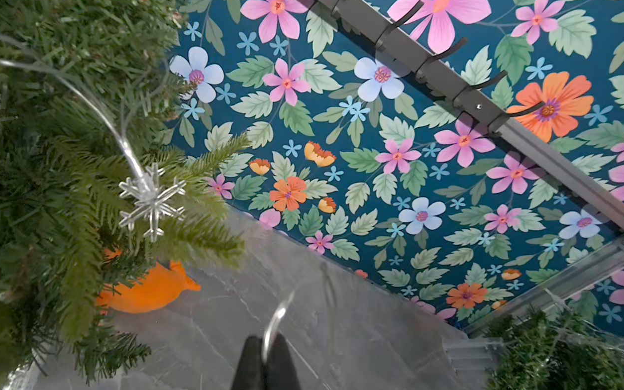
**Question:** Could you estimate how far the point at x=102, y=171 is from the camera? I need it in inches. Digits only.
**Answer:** 6.6

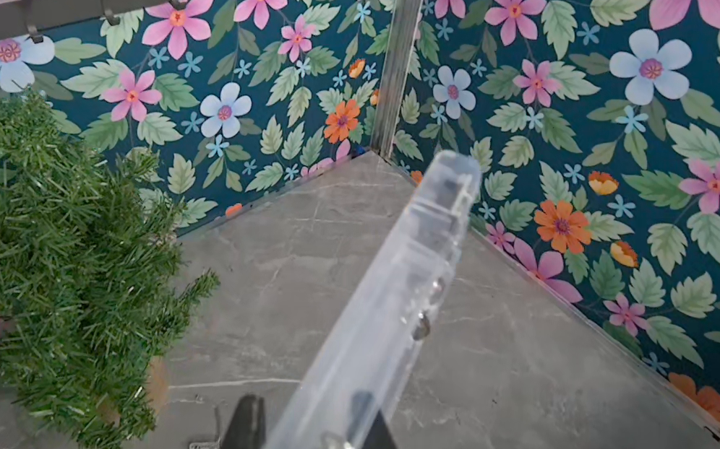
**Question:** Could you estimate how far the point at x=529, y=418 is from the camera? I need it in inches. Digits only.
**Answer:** 26.5

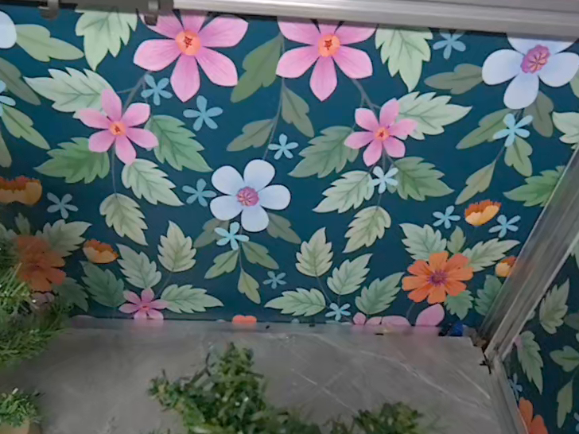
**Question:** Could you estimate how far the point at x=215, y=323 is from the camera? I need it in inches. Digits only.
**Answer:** 26.9

